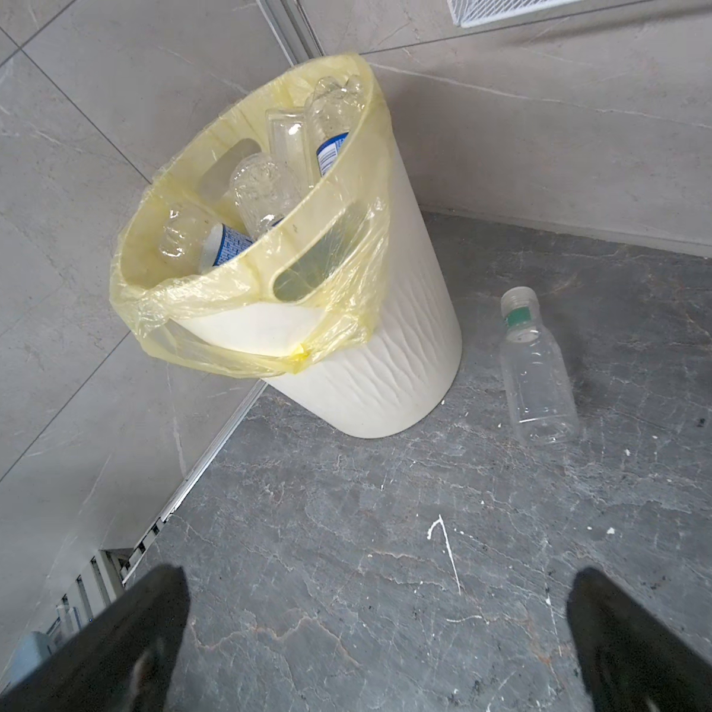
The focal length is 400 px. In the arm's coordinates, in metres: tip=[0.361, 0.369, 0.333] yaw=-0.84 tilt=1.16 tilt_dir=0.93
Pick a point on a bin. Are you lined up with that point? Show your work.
Bin: at (324, 312)
Going straight down, the gripper lands at: (534, 649)
Error right in the image ≈ -0.081 m
Error up in the image ≈ 0.190 m
Image right, in the arm's axes = (cos(yaw), sin(yaw)) = (cos(-0.84), sin(-0.84)) = (0.667, -0.745)
Image up, in the arm's axes = (-sin(yaw), cos(yaw)) = (0.745, 0.667)
Move = error right × image right + error up × image up = -0.081 × (0.667, -0.745) + 0.190 × (0.745, 0.667) = (0.088, 0.187) m
Target = tip + move = (0.361, 0.369) + (0.088, 0.187) = (0.449, 0.556) m
Distance to move = √(0.088² + 0.187²) = 0.207 m
Lined up (within 0.02 m)? 0.207 ≥ 0.02, so no
